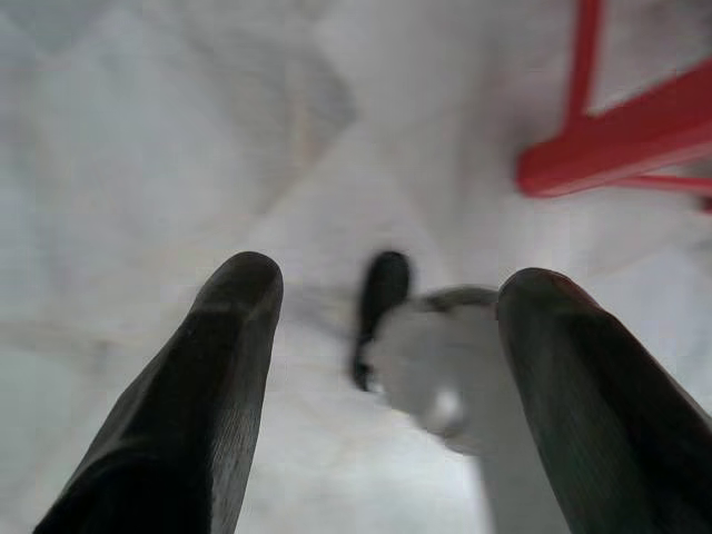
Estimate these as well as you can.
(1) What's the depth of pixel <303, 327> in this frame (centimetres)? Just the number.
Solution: 62.0
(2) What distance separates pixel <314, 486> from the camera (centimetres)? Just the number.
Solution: 63.0
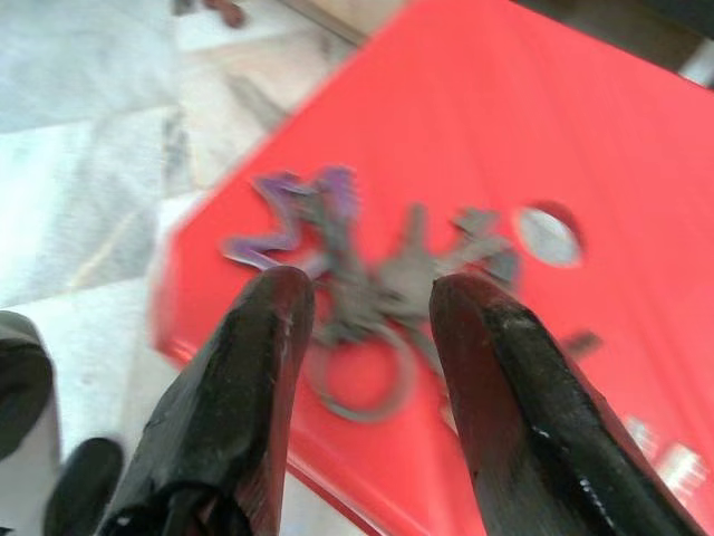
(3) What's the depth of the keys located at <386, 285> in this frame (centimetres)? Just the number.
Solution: 17.5
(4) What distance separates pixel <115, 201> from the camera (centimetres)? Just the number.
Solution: 70.7
